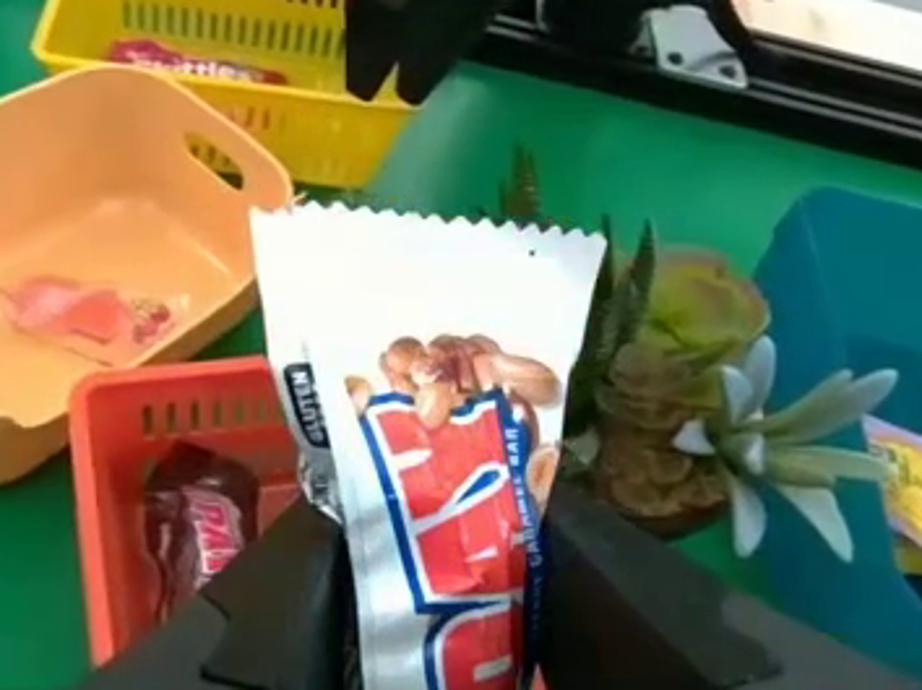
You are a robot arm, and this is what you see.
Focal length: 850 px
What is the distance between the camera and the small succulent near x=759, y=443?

around 21.9 cm

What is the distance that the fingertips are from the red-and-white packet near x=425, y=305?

around 3.1 cm

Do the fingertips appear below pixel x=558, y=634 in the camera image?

no

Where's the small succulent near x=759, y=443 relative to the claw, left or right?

right

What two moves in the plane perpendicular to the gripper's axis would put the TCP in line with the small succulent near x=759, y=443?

9.7 cm to the right; 3.4 cm down

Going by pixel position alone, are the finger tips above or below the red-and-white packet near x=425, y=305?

below

